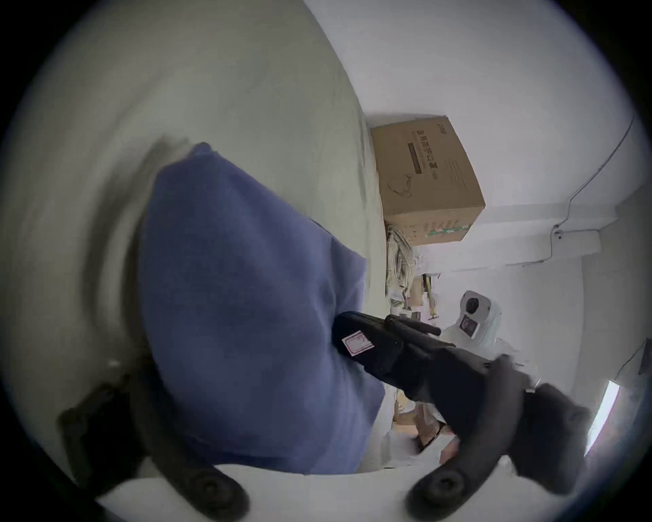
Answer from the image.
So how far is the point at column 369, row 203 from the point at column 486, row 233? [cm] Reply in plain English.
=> Measured point to point, the point at column 369, row 203 and the point at column 486, row 233 are 282.5 cm apart.
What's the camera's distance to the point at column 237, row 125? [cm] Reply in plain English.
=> Seen from the camera, the point at column 237, row 125 lies at a depth of 8.7 cm.
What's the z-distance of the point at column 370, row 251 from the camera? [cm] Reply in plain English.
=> The range from the camera to the point at column 370, row 251 is 40.7 cm.
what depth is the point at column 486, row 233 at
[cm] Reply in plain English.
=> Seen from the camera, the point at column 486, row 233 lies at a depth of 218.4 cm.
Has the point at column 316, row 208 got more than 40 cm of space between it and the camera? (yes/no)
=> no
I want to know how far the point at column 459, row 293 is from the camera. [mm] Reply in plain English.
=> The estimated depth of the point at column 459, row 293 from the camera is 2821 mm.
